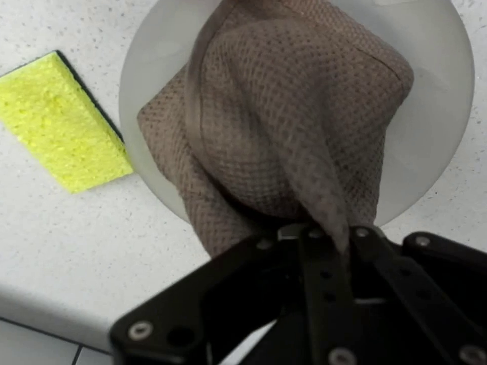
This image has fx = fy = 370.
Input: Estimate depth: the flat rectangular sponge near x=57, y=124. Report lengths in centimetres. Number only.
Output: 29.7
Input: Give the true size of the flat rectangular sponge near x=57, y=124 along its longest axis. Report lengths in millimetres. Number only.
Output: 110
